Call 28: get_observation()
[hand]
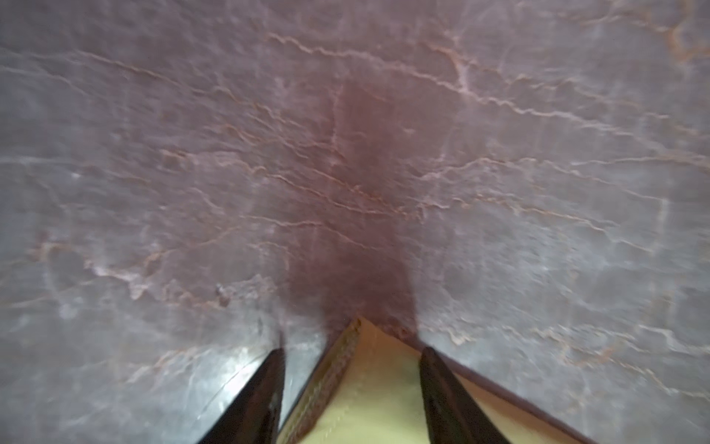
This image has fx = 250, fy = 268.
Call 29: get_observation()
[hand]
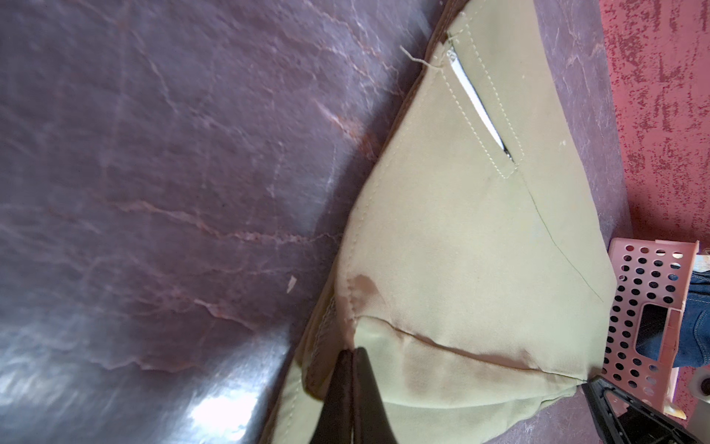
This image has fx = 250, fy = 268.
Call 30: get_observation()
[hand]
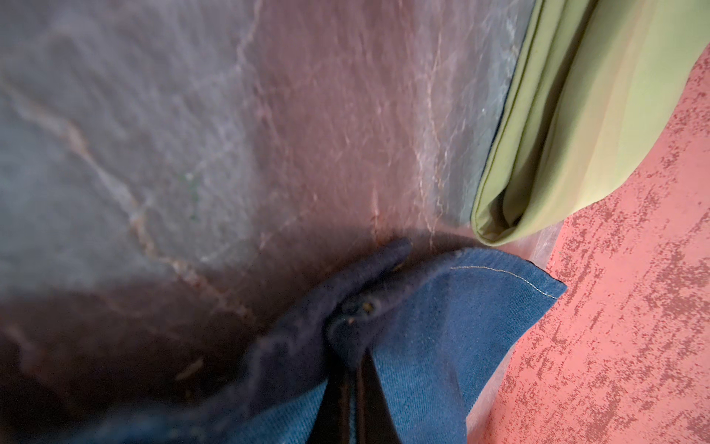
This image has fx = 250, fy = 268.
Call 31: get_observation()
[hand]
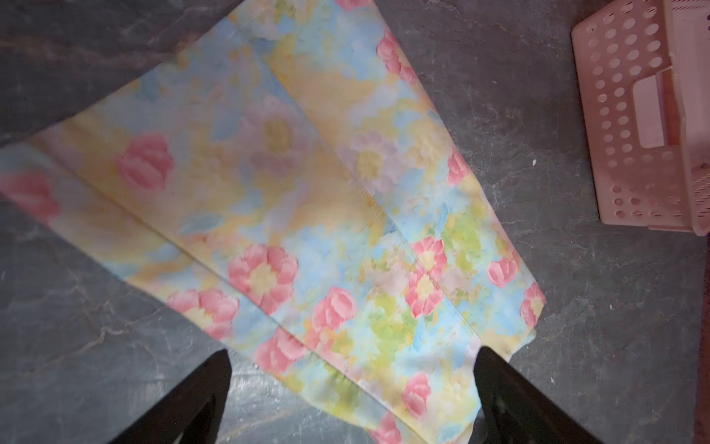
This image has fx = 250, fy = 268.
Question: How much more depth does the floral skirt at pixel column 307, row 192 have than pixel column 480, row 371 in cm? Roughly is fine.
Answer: 10 centimetres more distance.

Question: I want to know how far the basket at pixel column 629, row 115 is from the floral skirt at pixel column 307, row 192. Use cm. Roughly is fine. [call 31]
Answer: Roughly 36 centimetres in a straight line.

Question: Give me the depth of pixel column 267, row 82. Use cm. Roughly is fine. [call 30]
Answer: That's 5 centimetres.

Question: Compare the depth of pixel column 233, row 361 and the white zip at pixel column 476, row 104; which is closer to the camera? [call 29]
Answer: Should be pixel column 233, row 361.

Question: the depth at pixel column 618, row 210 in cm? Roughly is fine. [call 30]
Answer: Roughly 28 centimetres from the viewpoint.

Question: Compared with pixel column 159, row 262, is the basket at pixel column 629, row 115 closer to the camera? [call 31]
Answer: no

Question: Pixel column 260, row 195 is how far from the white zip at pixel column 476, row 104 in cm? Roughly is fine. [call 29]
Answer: Roughly 12 centimetres.

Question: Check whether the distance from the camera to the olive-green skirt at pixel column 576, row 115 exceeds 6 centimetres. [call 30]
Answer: yes

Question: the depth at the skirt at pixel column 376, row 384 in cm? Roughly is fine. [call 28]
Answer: That's 10 centimetres.

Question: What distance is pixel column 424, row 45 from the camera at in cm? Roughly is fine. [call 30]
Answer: Close to 7 centimetres.

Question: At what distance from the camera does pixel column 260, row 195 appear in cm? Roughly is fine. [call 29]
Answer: Looks like 9 centimetres.

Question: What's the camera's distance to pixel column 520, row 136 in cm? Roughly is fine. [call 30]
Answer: I'd estimate 11 centimetres.

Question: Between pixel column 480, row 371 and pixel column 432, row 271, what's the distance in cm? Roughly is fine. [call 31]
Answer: Estimated: 13 centimetres.

